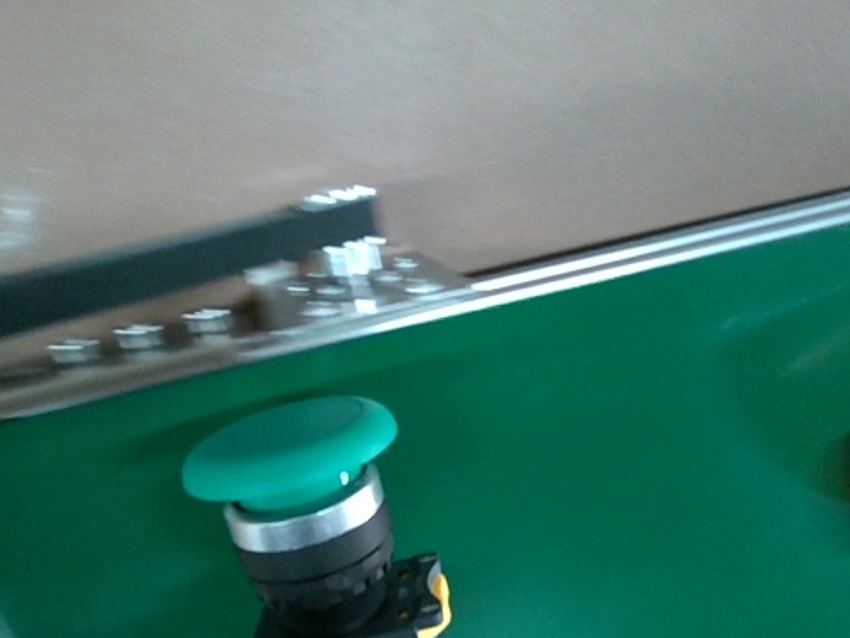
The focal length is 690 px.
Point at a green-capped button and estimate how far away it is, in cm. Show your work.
Pixel: (289, 454)
Edge pixels: (181, 477), (398, 433)
Size in the image = sqrt((398 - 181)^2 + (477 - 433)^2) = 221 px
Real size: about 4.0 cm
Depth = focal length * real size / size in the image = 690 * 4.0 / 221 = 12.5 cm
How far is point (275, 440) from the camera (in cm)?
12.8
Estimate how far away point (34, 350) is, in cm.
14.8
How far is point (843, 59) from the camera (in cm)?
23.5
